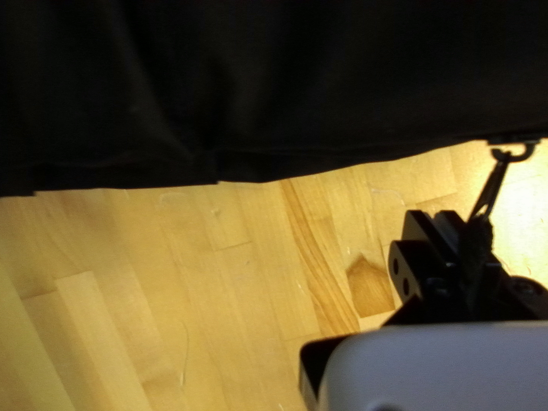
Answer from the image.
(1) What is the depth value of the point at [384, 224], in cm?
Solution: Around 27.5 cm
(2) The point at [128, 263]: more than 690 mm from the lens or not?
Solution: No
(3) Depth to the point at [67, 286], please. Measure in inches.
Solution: Around 11.1 in
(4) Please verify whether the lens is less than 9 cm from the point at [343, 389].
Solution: Yes
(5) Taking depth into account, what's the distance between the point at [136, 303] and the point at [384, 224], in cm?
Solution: Around 18.9 cm
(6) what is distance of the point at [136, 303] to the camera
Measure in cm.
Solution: Around 28.7 cm
